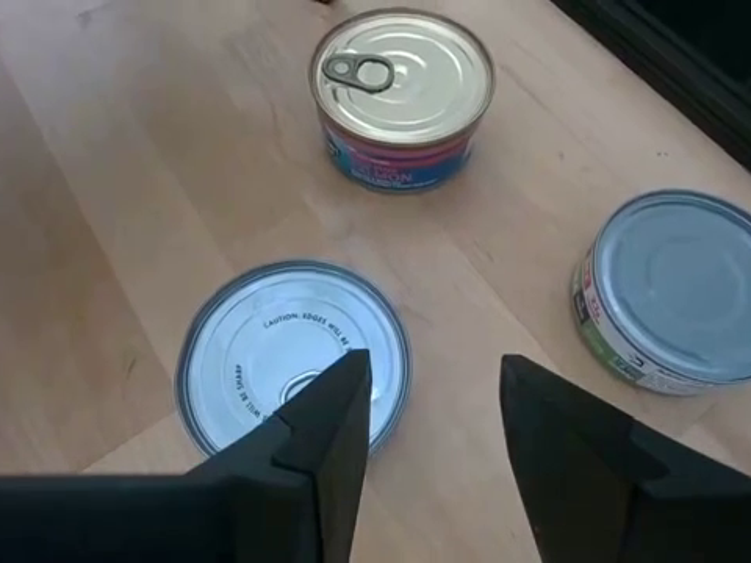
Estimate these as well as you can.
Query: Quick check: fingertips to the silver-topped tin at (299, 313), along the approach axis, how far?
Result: 80 millimeters
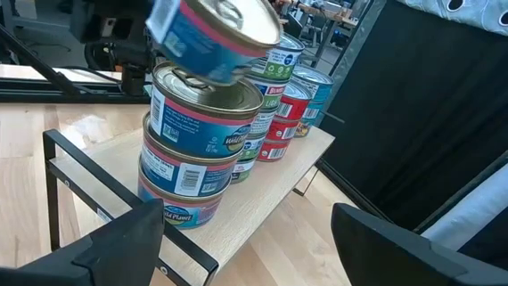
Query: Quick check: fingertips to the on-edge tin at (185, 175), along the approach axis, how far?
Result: 104 millimeters
